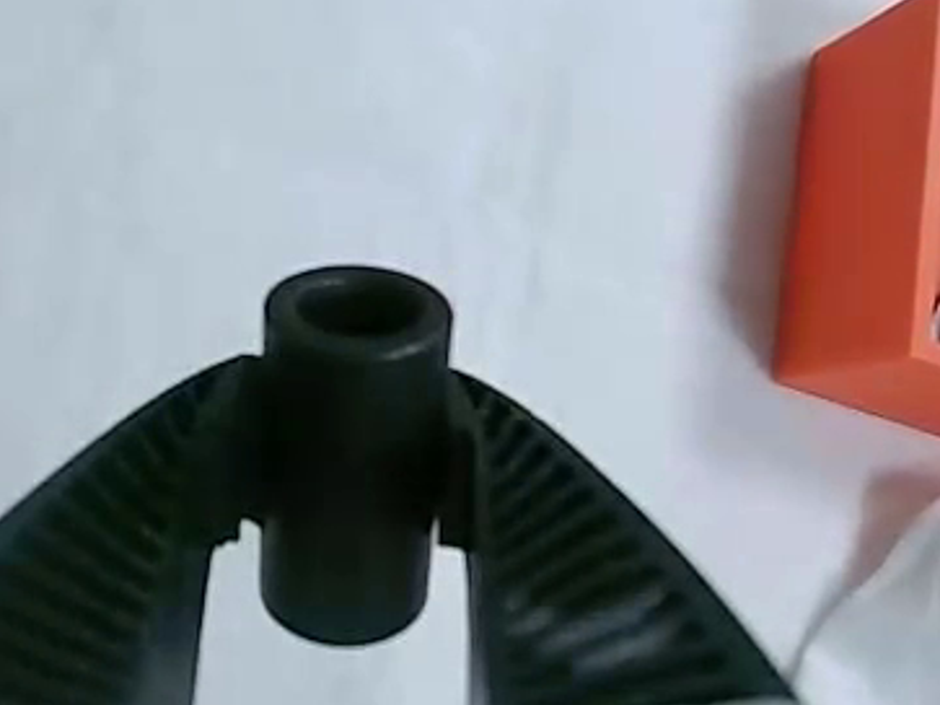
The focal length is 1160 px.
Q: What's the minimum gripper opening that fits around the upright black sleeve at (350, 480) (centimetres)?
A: 2.1cm
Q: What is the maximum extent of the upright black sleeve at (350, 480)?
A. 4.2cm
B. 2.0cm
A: A
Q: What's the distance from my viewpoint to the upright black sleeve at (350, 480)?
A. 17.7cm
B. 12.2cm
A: B
